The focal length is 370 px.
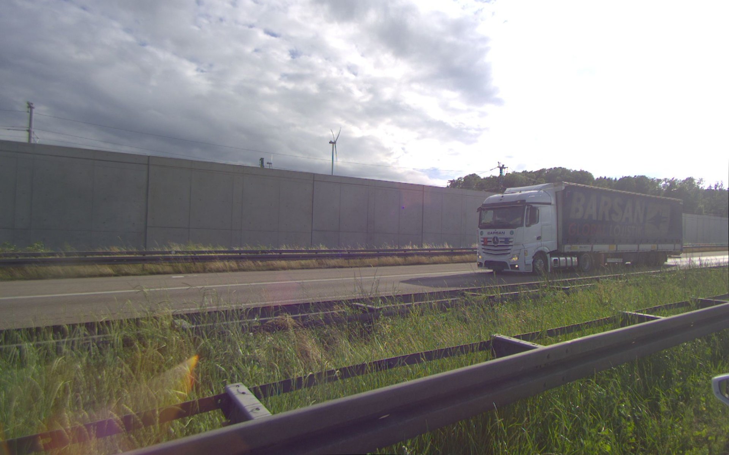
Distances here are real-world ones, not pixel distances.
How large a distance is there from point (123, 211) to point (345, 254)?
1222 cm

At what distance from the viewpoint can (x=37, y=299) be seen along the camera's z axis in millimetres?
8587

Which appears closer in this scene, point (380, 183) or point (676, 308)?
point (676, 308)

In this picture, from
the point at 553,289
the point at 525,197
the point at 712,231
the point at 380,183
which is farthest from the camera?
the point at 712,231

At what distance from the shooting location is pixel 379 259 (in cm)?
2154

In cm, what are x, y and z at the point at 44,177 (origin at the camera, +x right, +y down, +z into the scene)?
(-1602, -251, 1857)

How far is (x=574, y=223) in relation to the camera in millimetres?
17789

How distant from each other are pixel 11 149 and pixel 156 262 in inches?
379

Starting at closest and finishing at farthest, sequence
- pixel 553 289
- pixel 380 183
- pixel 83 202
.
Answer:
1. pixel 553 289
2. pixel 83 202
3. pixel 380 183

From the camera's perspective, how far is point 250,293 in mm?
9671

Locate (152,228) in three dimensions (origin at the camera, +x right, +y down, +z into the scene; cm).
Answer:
(-1207, -11, 2104)

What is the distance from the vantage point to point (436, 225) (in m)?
32.4

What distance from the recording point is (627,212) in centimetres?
2042

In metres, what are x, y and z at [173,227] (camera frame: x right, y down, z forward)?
(-11.20, -0.16, 21.61)

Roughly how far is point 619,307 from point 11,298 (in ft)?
40.4

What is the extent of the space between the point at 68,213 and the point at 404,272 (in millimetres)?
17370

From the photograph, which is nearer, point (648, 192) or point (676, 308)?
point (676, 308)

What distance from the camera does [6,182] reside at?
17829 mm

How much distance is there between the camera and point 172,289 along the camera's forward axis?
10252mm

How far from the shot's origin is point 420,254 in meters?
23.6

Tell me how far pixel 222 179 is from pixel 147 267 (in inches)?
345

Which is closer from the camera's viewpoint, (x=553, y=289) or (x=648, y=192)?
(x=553, y=289)

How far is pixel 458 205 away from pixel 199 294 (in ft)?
90.7
